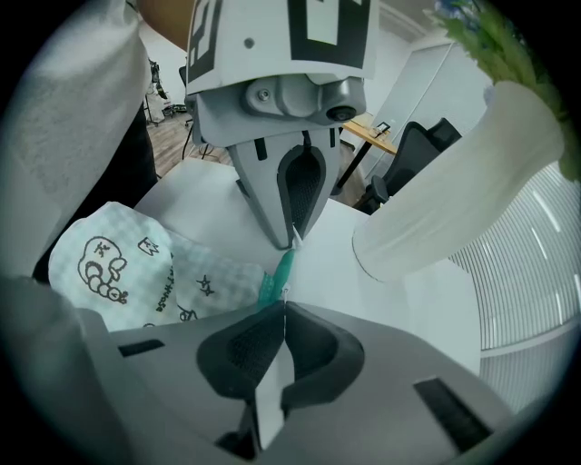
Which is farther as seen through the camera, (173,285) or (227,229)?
(227,229)

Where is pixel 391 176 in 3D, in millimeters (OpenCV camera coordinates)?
(680, -369, 732)

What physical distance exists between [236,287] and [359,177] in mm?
2232

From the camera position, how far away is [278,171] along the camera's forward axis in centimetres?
8.7

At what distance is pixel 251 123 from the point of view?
60 mm

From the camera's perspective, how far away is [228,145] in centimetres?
6.1

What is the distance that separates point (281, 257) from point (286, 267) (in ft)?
0.07

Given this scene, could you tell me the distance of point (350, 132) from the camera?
739 millimetres

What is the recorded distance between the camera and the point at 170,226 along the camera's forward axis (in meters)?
0.12

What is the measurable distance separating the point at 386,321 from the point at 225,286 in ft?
0.59

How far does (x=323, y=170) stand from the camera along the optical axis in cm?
10.8

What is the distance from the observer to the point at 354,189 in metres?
1.61

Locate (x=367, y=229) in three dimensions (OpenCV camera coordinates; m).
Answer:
(0.097, -0.005, 0.152)

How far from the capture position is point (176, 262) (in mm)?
80

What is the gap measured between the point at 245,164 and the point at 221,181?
0.12 meters

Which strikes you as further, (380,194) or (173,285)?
(380,194)

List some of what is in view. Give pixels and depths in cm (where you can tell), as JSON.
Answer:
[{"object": "pouch", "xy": [137, 264]}, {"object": "teal zipper strip", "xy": [282, 268], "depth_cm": 11.7}]

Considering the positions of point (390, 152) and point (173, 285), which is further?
point (390, 152)
